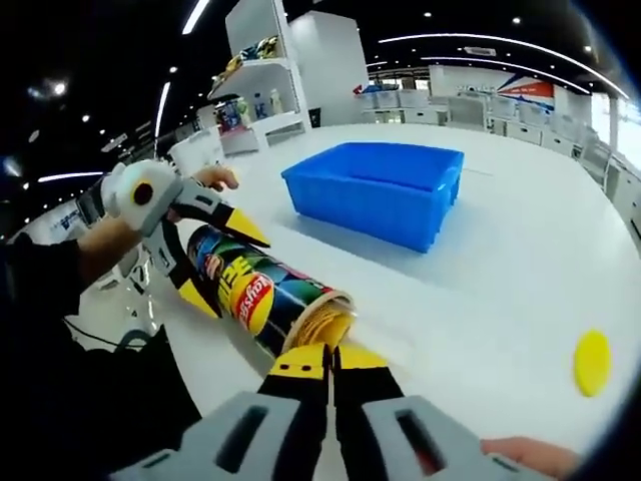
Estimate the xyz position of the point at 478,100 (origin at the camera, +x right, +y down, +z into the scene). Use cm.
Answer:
(142.0, -136.0, 132.0)

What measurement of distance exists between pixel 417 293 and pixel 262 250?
0.202 metres

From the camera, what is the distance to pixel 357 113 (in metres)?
2.511

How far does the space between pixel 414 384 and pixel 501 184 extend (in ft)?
1.265

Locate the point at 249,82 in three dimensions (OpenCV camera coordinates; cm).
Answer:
(-54.1, -105.3, 103.0)

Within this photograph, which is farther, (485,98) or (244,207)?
(485,98)

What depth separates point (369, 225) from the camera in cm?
24.4

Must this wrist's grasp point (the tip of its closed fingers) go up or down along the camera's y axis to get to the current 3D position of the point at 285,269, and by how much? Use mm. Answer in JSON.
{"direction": "up", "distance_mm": 36}

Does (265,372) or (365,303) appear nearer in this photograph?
(265,372)

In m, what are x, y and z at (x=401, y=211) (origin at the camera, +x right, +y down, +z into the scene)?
(0.068, -0.029, 0.197)

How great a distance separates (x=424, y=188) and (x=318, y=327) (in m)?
0.288

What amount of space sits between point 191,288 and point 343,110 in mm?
3052

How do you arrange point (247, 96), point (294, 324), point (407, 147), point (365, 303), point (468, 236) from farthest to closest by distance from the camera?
point (247, 96) → point (407, 147) → point (468, 236) → point (365, 303) → point (294, 324)

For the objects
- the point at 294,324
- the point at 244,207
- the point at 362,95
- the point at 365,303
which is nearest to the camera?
the point at 294,324

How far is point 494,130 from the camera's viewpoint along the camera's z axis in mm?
1540

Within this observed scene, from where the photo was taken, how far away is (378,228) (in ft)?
0.782

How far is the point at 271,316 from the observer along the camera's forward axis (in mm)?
114

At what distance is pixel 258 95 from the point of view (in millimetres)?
1121

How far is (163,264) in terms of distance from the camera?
6.52 inches

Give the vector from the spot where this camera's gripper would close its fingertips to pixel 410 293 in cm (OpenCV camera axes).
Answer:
(6.1, -0.8, 5.2)

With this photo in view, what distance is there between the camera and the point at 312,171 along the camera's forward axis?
332 mm

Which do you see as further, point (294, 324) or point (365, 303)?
point (365, 303)

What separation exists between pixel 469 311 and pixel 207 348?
249 mm

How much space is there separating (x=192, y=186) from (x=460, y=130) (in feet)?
3.227

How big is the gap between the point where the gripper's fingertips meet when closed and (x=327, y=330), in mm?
18

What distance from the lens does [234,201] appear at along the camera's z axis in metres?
0.461

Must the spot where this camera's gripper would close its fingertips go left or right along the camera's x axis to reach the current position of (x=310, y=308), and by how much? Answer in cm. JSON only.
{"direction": "left", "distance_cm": 2.2}
